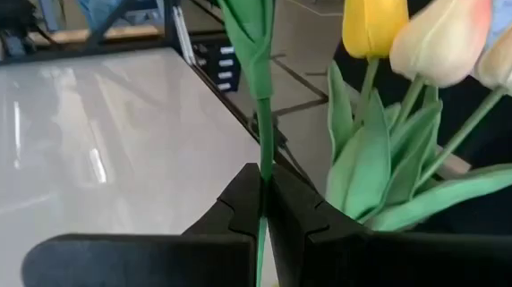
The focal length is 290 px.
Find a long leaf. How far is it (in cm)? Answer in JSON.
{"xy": [487, 180], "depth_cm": 15.2}
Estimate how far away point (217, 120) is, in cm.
57.0
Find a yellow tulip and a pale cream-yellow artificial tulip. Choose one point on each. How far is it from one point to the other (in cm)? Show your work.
Yellow tulip: pixel (375, 17), depth ~ 13.7 cm
Pale cream-yellow artificial tulip: pixel (439, 42), depth ~ 11.8 cm
Gap in the image plane ~ 2.4 cm
Depth gap = 13.7 - 11.8 = 1.9 cm
Straight-line distance = sqrt(gap in the image plane**2 + depth gap**2) = sqrt(2.4**2 + 1.9**2) = 3.1 cm
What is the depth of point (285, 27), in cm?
363.0
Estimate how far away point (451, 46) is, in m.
0.117
